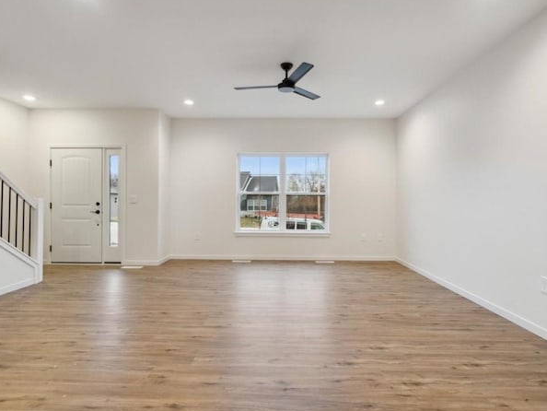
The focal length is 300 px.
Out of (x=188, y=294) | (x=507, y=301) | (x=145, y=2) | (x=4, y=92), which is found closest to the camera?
(x=145, y=2)

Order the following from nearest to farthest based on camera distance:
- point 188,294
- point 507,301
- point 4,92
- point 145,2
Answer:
point 145,2
point 507,301
point 188,294
point 4,92

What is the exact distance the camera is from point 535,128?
8.76ft

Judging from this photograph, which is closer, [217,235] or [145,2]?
[145,2]

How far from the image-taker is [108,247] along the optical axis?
5.47 metres

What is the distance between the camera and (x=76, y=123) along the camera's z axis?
5.45m

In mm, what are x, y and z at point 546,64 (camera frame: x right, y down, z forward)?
(2352, -1210, 2552)

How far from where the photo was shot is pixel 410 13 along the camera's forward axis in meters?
2.59

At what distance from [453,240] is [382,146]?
258cm

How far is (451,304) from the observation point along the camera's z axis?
11.2 ft

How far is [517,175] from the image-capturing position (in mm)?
2866

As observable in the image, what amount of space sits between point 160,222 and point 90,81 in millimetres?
2503

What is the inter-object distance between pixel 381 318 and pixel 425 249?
7.33ft

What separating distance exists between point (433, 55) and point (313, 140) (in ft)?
9.32

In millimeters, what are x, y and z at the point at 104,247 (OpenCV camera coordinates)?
(-3061, 758, 5464)

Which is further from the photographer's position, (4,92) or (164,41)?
(4,92)

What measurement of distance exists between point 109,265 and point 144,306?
251 cm

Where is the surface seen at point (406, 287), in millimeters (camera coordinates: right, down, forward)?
(1817, 1123, 4092)

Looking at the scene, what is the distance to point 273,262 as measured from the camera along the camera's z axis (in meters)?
5.74

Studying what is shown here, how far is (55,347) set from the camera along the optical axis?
93.5 inches

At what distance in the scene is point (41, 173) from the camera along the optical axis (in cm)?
548

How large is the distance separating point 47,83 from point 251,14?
11.2 feet
